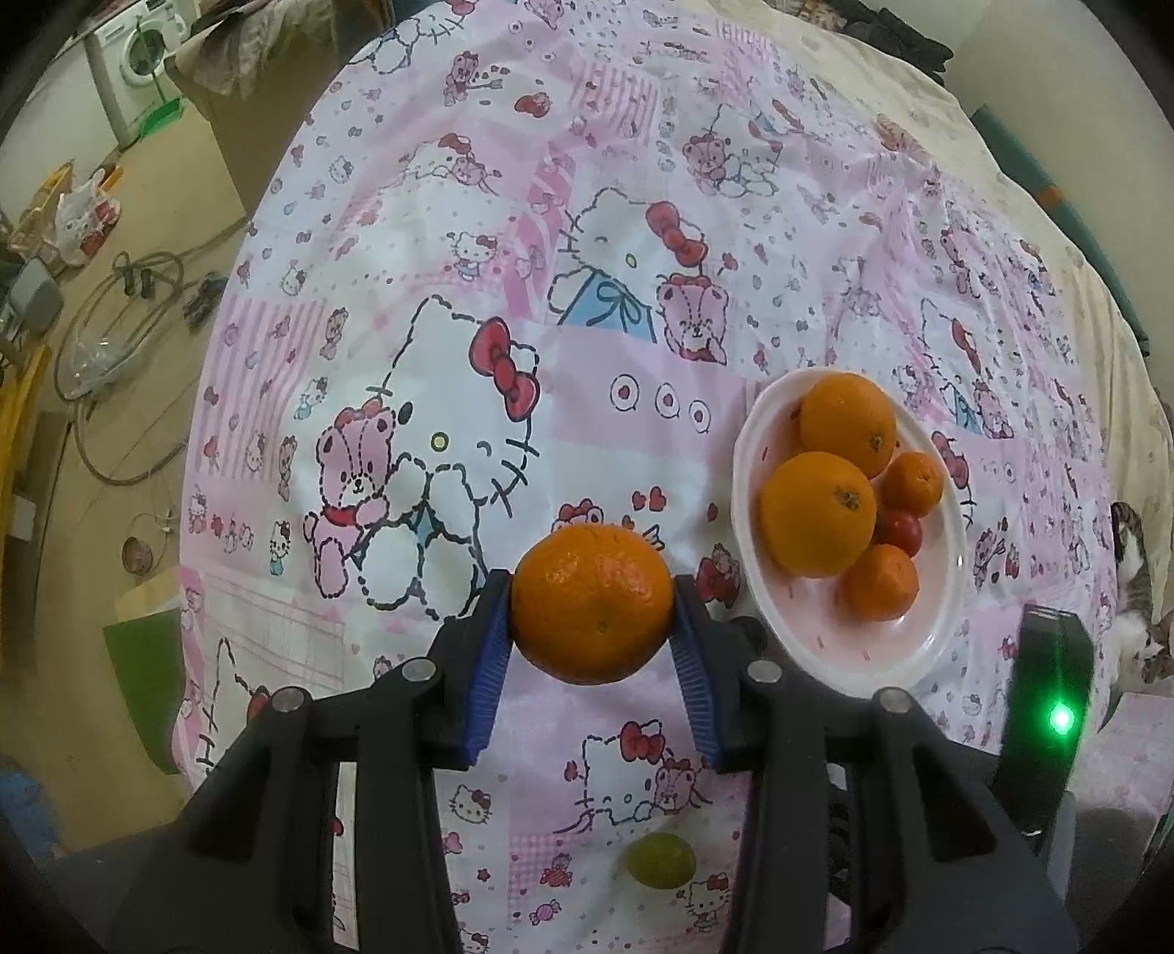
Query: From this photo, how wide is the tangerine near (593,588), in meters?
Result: It's about 0.04 m across.
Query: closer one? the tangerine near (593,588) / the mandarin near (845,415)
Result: It looks like the tangerine is nearer.
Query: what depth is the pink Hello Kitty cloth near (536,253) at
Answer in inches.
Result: It's 9 in away.
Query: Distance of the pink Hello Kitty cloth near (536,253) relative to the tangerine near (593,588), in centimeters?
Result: roughly 19 cm
